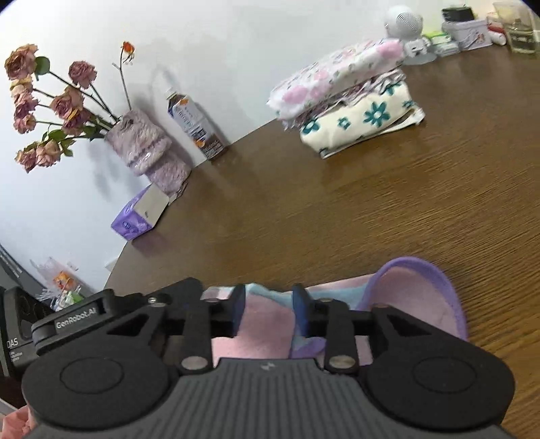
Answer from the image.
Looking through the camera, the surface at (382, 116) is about 0.255 metres away.
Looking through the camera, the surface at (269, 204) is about 0.316 metres away.
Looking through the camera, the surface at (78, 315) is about 0.124 metres away.
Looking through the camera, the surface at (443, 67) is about 0.304 metres away.
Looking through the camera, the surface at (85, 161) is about 0.704 metres away.
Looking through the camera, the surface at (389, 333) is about 0.067 metres away.
